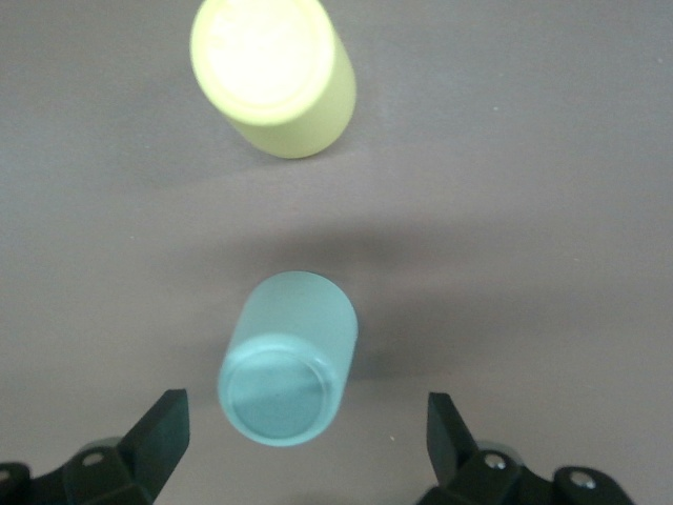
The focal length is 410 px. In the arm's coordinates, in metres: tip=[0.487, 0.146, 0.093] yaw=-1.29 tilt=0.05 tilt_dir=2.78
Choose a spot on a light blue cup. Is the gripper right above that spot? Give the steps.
Light blue cup: at (284, 374)
Where the gripper would land: (315, 382)
Error right in the picture: about -0.013 m
Error up in the picture: about 0.004 m
Picture right, in the arm's axes = (cos(yaw), sin(yaw)) = (cos(-1.29), sin(-1.29)) = (0.277, -0.961)
Picture up, in the arm's axes = (-sin(yaw), cos(yaw)) = (0.961, 0.277)
Move = error right * picture right + error up * picture up = -0.013 * (0.277, -0.961) + 0.004 * (0.961, 0.277) = (0.000, 0.014) m
Goal = tip + move = (0.487, 0.146) + (0.000, 0.014) = (0.487, 0.160) m
Length of the move = sqrt(0.000^2 + 0.014^2) = 0.014 m
Lined up (within 0.02 m)? 0.014 < 0.02, so yes
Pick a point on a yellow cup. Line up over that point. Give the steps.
Yellow cup: at (269, 58)
Where the gripper would land: (315, 382)
Error right in the picture: about -0.013 m
Error up in the picture: about 0.134 m
Picture right, in the arm's axes = (cos(yaw), sin(yaw)) = (cos(-1.29), sin(-1.29)) = (0.277, -0.961)
Picture up, in the arm's axes = (-sin(yaw), cos(yaw)) = (0.961, 0.277)
Move = error right * picture right + error up * picture up = -0.013 * (0.277, -0.961) + 0.134 * (0.961, 0.277) = (0.125, 0.050) m
Goal = tip + move = (0.487, 0.146) + (0.125, 0.050) = (0.612, 0.196) m
Length of the move = sqrt(0.125^2 + 0.050^2) = 0.135 m
Already lined up (within 0.02 m)? 0.135 >= 0.02, so no
